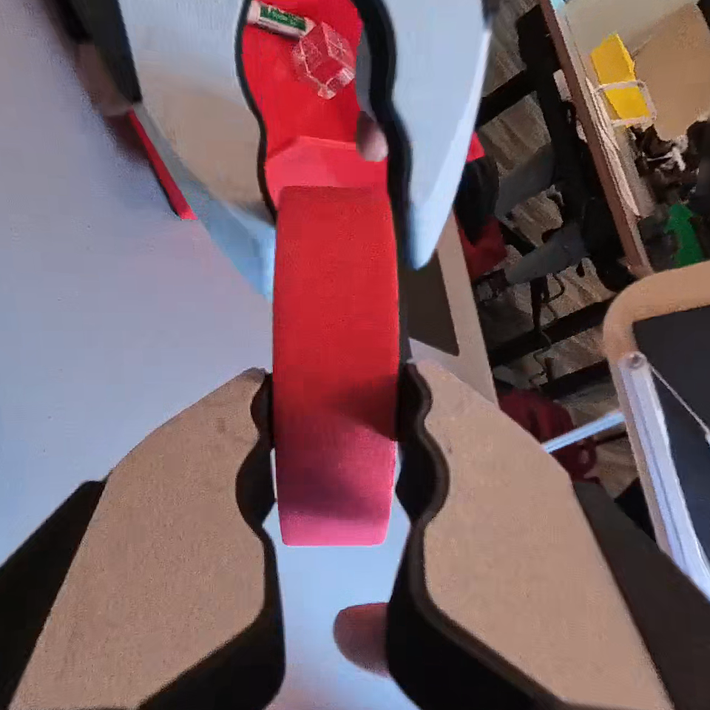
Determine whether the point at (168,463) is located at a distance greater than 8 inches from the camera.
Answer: nope
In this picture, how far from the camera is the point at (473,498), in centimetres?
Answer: 8.9
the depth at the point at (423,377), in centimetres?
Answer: 12.0
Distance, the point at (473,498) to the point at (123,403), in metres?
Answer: 0.243
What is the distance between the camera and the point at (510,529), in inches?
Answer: 3.2
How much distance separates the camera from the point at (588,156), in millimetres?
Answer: 1948
